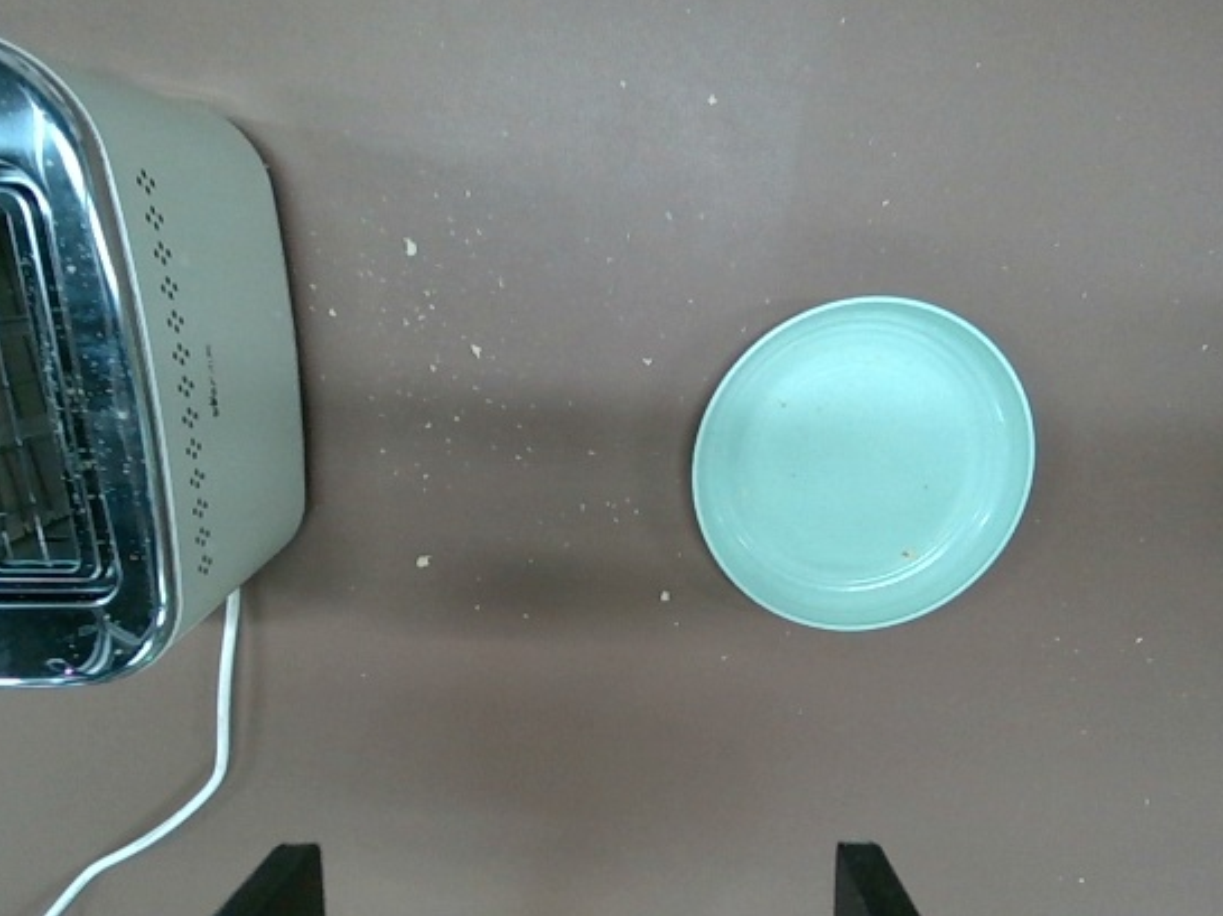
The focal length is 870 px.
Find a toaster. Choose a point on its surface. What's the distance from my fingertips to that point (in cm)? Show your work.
Where the fingertips would meet: pixel (582, 862), depth ≈ 16.4 cm
Toaster: pixel (193, 390), depth ≈ 36.3 cm
Ahead = object depth - fingertip depth = 36.3 - 16.4 = 19.9 cm
Right of the fingertips ≈ -17.6 cm
Down from the fingertips ≈ -12.2 cm
Total distance = √(ahead² + right² + down²) = √(19.9² + (-17.6)² + (-12.2)²) = 29.2 cm
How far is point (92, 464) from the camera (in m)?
0.330
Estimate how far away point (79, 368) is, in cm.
31.7
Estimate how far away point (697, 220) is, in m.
0.479
